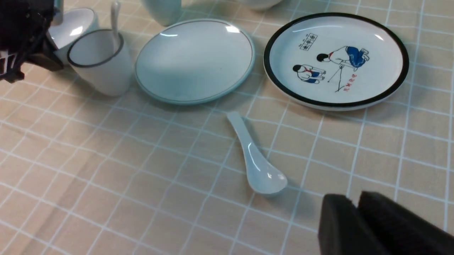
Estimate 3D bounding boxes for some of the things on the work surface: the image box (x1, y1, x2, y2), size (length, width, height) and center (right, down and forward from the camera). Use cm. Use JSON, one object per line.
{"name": "white plate", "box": [264, 13, 409, 111], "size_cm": [18.8, 18.5, 2.3], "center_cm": [15.1, -9.5, 46.1]}
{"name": "white plate", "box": [136, 19, 255, 105], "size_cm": [17.3, 17.0, 1.8], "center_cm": [-4.6, -10.0, 49.9]}

